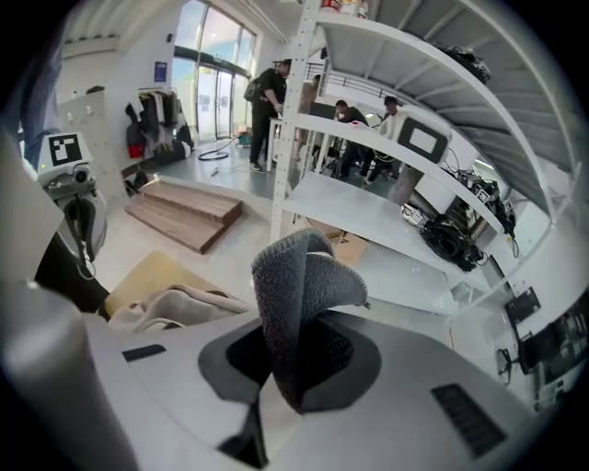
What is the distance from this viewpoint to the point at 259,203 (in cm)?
143.7

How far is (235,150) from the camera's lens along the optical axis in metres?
2.70

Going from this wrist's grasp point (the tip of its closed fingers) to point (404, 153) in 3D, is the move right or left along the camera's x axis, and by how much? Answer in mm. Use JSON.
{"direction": "right", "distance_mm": 401}

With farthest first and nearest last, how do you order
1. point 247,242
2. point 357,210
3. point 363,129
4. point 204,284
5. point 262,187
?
1. point 262,187
2. point 247,242
3. point 204,284
4. point 357,210
5. point 363,129

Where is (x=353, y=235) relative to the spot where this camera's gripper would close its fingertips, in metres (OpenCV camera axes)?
(0.356, -0.069, 0.662)

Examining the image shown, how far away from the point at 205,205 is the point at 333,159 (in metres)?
1.90

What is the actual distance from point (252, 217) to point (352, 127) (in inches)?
54.05

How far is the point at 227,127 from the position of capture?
3674 millimetres

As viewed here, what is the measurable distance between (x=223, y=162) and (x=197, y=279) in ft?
6.57

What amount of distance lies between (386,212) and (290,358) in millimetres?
995

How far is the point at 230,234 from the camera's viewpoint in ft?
4.38

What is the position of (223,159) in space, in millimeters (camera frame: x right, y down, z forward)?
(-1278, -1437, 2162)

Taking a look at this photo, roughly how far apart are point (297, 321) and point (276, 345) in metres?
0.02

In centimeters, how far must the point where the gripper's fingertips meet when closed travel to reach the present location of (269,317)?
4.2

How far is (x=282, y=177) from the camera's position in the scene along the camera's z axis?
1.871ft

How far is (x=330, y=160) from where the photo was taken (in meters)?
2.02

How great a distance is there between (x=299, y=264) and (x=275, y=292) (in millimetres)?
19

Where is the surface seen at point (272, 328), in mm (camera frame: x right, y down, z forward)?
(-11, 49, 67)

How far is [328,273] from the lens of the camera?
0.08 meters

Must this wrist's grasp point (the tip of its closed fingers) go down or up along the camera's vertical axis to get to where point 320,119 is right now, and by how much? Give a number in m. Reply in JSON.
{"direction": "up", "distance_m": 0.465}

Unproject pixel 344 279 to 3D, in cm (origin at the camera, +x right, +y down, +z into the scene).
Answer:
(3.4, 2.7, 8.7)

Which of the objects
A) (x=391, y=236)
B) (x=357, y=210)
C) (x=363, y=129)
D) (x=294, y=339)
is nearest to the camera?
(x=294, y=339)

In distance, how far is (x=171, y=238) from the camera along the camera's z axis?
110.2cm

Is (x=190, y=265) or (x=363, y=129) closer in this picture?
(x=363, y=129)

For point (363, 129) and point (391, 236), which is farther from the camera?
point (391, 236)

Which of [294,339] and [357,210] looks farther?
[357,210]

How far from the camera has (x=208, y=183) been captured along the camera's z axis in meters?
1.46
